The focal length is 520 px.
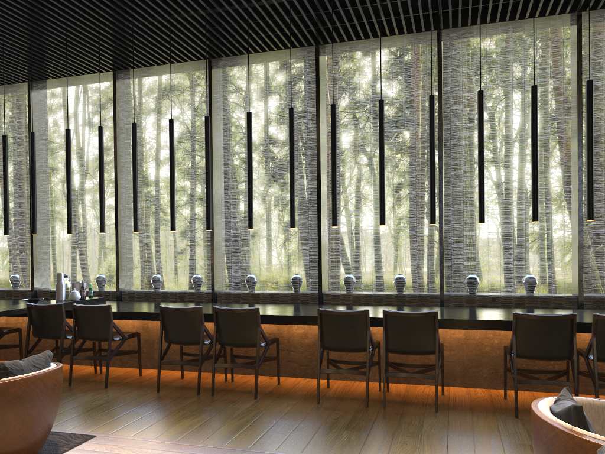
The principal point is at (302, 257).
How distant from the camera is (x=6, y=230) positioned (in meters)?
6.58

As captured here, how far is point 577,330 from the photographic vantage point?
4.45m

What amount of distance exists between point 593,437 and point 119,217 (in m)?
6.76

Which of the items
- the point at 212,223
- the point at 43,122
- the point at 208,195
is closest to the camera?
the point at 208,195

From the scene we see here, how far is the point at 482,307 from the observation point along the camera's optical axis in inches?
243

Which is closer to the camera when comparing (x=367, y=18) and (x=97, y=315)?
(x=97, y=315)

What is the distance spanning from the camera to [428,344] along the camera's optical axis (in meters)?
4.41

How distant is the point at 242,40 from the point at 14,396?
493 centimetres

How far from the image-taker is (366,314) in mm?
4526

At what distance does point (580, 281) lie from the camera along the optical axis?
19.1ft

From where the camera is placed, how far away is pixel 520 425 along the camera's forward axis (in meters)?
3.94

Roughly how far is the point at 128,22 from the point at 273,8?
1670 millimetres

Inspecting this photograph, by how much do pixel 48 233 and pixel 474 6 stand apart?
679 centimetres

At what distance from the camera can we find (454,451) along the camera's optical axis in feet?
11.3

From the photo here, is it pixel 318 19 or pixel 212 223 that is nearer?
pixel 318 19

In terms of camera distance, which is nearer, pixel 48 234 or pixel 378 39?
pixel 378 39

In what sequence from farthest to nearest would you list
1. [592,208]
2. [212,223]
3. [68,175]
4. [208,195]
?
[212,223], [68,175], [208,195], [592,208]

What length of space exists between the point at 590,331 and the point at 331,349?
219cm

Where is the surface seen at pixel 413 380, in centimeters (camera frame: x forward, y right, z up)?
(517, 110, -121)

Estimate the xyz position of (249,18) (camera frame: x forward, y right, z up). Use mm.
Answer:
(5826, -596, 2665)

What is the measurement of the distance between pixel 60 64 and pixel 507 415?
275 inches

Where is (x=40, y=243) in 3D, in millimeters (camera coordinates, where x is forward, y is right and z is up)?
(7947, -3981, 215)

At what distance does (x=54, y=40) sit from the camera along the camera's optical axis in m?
6.36
